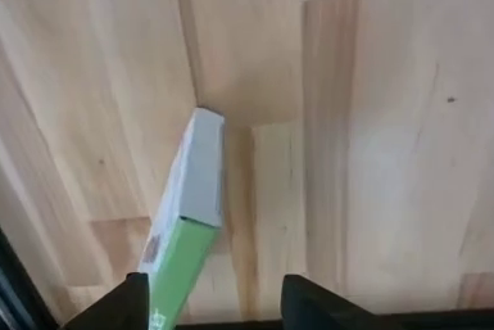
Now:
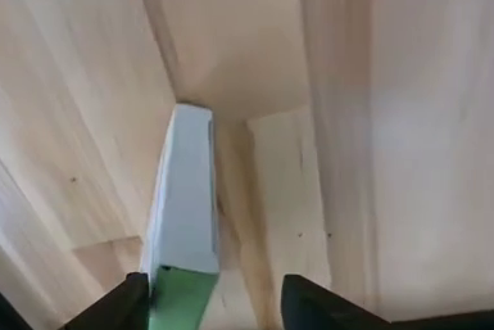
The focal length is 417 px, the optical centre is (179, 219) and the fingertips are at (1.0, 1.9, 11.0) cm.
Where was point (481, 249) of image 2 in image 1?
[431, 256]
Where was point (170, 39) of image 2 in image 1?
[198, 53]
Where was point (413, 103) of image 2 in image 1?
[383, 128]
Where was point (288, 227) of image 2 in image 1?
[274, 220]
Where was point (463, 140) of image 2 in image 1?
[419, 162]
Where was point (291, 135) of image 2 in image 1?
[284, 143]
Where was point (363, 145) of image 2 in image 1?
[341, 158]
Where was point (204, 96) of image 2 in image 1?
[219, 104]
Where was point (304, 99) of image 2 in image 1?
[298, 114]
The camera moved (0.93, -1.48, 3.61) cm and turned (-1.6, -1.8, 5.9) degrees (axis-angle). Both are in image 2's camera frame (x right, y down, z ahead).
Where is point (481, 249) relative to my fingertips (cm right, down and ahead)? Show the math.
Match in image 1: (431, 256)
Lens distortion: small
Without the rotation = (431, 256) rotated by (1.6, 1.8, -5.9) degrees = (451, 218)
Parallax in y = 218 - 249 = -31 px
Pixels from centre = 218 - 219 = -1 px
Depth = (focal length · move down - pixels from centre · move ahead) / parallax = (417 · (-1.48) - (-1) · 3.61) / (-31) = (-617.16 - (-3.61)) / (-31) = -613.55 / (-31) = 19.8 cm
Right of the camera ≈ 14.6 cm
Down from the camera ≈ 1.5 cm
From the fingertips = (right, down, depth) - fingertips = (14.6, 1.5, 19.8) - (1.0, 1.9, 11.0) = (13.6, -0.4, 8.8) cm
Between the fingers? no
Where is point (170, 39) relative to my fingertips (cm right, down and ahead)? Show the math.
Match in image 1: (198, 53)
Lens distortion: small
Without the rotation = (198, 53) rotated by (1.6, 1.8, -5.9) degrees = (193, 37)
Parallax in x = 193 - 170 = 23 px
Pixels from centre = 193 - 179 = 14 px
Depth = (focal length · move right - pixels from centre · move ahead) / parallax = (417 · 0.93 - 14 · 3.61) / 23 = (387.81 - 50.54) / 23 = 337.27 / 23 = 14.7 cm
Right of the camera = (x - centre x) · depth / focal length = (170 - 179) · 14.7 / 417 = -0.3 cm
Down from the camera = (y - centre y) · depth / focal length = (39 - 219) · 14.7 / 417 = -6.3 cm
From the fingertips = (right, down, depth) - fingertips = (-0.3, -6.3, 14.7) - (1.0, 1.9, 11.0) = (-1.3, -8.2, 3.7) cm
Between the fingers? no
